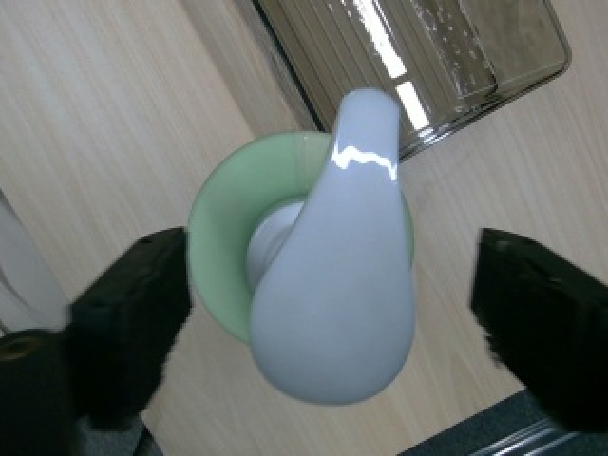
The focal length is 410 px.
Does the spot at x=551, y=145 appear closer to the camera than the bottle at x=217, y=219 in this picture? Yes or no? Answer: No.
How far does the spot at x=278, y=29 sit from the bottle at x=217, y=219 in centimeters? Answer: 22.0 cm.
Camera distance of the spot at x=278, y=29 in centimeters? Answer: 30.4 cm.
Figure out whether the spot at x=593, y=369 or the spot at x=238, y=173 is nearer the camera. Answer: The spot at x=593, y=369.
